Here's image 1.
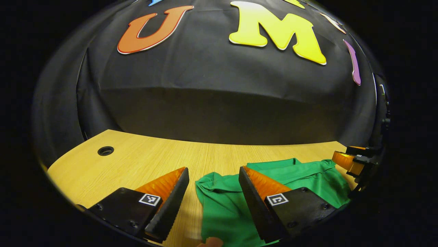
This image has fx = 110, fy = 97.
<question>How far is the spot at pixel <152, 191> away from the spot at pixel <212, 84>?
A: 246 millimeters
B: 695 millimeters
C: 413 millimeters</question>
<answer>A</answer>
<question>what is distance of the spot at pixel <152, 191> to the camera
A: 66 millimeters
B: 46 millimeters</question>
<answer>A</answer>
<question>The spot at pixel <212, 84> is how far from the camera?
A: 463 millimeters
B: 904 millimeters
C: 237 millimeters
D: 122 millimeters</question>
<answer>C</answer>
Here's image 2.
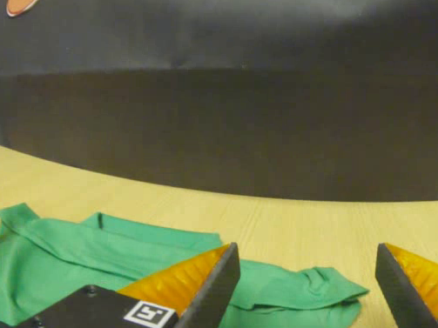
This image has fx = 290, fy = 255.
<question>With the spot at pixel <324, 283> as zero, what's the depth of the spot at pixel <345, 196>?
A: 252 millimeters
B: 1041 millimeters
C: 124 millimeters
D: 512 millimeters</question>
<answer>C</answer>
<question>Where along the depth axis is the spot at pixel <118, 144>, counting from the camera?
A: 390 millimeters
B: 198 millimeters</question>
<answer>A</answer>
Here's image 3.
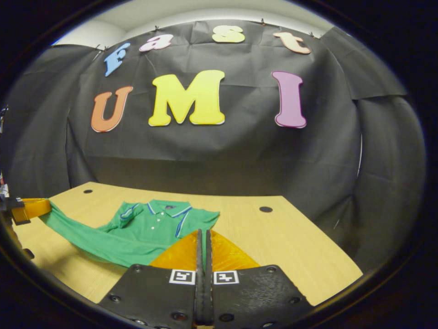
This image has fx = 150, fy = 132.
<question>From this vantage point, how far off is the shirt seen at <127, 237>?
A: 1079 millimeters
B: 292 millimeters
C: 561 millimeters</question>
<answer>B</answer>
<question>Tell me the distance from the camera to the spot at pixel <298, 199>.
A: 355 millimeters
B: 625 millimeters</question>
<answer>B</answer>
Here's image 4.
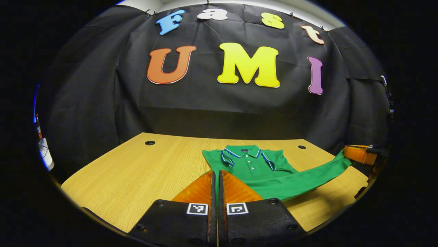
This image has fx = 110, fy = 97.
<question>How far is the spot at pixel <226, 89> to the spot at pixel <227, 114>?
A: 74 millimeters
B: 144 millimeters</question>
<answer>B</answer>
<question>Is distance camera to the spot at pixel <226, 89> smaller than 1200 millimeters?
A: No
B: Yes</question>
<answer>B</answer>
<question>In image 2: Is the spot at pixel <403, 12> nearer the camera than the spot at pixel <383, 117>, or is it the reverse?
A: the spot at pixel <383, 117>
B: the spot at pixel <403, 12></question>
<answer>B</answer>
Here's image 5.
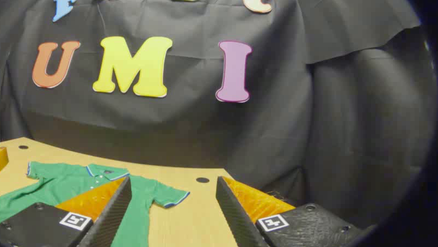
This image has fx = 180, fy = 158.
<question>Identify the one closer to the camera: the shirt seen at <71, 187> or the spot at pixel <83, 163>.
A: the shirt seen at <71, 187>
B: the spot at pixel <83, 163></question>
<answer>A</answer>
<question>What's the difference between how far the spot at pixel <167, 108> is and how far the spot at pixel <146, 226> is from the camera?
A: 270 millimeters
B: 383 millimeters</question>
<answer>B</answer>
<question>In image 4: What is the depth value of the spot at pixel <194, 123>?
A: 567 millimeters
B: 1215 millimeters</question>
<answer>A</answer>
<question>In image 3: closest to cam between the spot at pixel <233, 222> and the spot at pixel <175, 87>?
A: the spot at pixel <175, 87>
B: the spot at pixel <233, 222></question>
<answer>B</answer>
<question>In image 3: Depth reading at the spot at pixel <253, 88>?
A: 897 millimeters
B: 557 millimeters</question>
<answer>B</answer>
